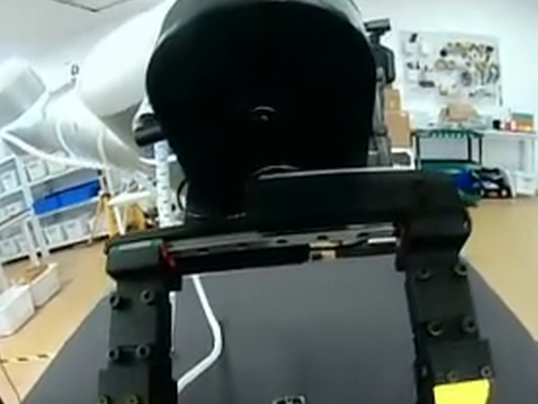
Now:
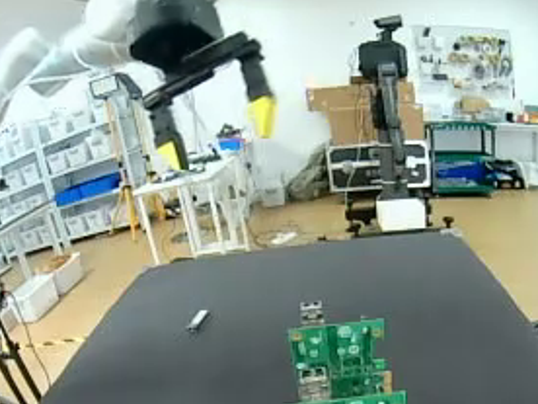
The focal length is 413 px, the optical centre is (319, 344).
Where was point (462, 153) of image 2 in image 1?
[449, 161]
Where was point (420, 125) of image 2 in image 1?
[406, 133]
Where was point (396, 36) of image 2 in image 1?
[384, 40]
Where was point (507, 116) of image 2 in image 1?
[495, 123]
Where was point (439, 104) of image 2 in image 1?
[425, 111]
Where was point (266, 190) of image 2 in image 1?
hidden
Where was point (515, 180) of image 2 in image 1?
[502, 189]
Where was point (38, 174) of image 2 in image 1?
[16, 182]
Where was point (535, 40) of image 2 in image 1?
[522, 46]
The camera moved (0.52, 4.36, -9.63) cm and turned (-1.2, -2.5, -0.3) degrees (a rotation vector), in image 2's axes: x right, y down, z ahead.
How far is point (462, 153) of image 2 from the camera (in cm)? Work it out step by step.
In image 1: (449, 161)
Lens distortion: too large to triangulate
Depth ≈ 351.3 cm
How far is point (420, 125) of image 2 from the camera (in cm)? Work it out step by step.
In image 1: (406, 133)
Lens distortion: too large to triangulate
Depth ≈ 290.6 cm
